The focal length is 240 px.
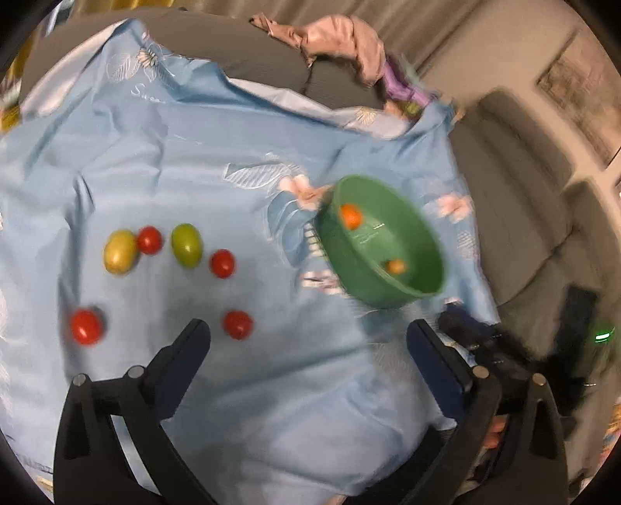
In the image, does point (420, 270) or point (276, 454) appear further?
point (420, 270)

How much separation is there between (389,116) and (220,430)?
0.765 metres

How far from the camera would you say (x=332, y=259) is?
0.905 ft

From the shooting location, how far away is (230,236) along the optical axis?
0.266 m

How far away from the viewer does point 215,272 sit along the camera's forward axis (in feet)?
0.729

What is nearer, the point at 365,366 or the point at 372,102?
the point at 365,366

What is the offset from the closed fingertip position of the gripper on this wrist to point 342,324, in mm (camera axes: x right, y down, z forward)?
(33, 38, 108)

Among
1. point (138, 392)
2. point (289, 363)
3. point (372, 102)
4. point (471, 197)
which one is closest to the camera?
point (138, 392)

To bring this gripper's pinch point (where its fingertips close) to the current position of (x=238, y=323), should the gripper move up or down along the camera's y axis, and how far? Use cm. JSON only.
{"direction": "down", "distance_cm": 2.6}

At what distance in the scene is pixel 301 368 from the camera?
0.641 ft

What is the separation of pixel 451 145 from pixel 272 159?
2.368 feet

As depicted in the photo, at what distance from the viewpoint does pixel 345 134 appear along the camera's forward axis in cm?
58.2

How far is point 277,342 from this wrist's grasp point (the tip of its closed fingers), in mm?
109

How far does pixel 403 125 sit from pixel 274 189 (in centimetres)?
53.9

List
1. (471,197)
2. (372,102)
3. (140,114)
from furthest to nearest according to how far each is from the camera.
(471,197) → (372,102) → (140,114)

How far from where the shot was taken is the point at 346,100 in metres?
0.555

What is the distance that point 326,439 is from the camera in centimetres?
18.0

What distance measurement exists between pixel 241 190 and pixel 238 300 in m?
0.149

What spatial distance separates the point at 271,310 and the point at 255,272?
4.7 centimetres

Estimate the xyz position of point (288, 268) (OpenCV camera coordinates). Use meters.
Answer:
(-0.027, 0.017, 0.278)

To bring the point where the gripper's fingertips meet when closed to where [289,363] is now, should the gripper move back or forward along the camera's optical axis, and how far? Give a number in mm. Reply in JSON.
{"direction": "forward", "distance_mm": 77}

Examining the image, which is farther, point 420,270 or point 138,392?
point 420,270

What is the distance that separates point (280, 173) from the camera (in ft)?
1.068

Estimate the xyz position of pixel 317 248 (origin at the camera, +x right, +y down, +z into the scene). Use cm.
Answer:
(0.7, -0.7, 27.7)

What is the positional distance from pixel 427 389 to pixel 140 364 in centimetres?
34.6

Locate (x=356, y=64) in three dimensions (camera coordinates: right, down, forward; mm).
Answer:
(123, -517, 490)

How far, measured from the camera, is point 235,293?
0.760 feet
